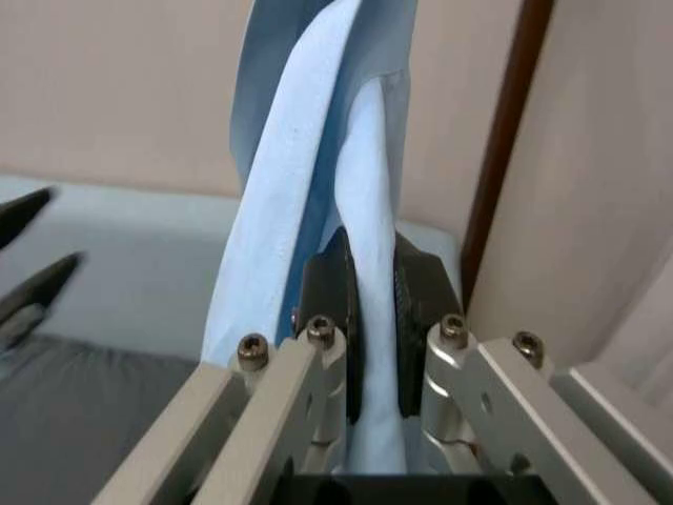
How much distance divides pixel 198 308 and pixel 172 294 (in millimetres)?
77

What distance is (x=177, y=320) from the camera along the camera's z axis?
3.348ft

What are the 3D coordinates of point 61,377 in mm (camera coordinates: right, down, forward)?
(-811, 274, 1010)

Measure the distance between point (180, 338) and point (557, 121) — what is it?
1074 millimetres

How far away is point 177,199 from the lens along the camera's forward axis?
900mm

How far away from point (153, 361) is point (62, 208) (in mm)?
415

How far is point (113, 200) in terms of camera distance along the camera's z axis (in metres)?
0.915

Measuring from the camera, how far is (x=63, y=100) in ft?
2.654

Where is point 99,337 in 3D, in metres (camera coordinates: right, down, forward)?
(-0.764, 0.202, 1.107)

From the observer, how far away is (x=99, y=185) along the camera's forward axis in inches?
36.43

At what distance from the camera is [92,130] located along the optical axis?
0.840m

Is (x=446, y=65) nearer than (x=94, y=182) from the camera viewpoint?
Yes

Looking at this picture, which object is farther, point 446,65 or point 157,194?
point 157,194

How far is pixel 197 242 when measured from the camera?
2.864 feet

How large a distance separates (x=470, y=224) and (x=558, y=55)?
11.47 inches

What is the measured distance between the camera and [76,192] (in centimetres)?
92.8

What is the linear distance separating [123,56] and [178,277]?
42.2 centimetres

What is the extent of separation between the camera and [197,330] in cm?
102.1

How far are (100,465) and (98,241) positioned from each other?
0.436 meters

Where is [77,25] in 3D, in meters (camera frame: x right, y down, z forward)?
(-0.541, -0.364, 0.716)
